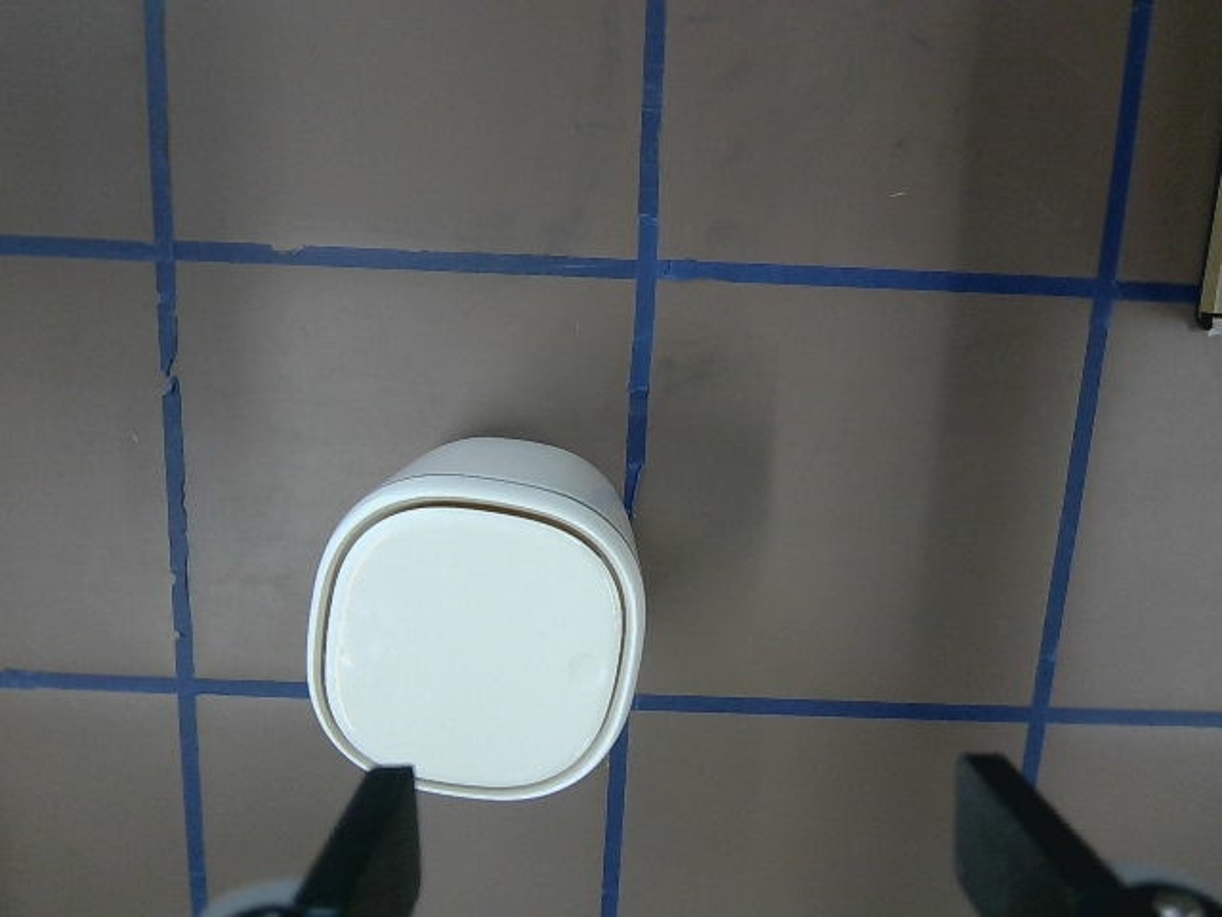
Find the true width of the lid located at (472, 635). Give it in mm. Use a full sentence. The lid located at (472, 635) has a width of 114 mm.
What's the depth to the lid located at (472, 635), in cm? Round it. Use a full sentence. In this image, the depth of the lid located at (472, 635) is roughly 34 cm.
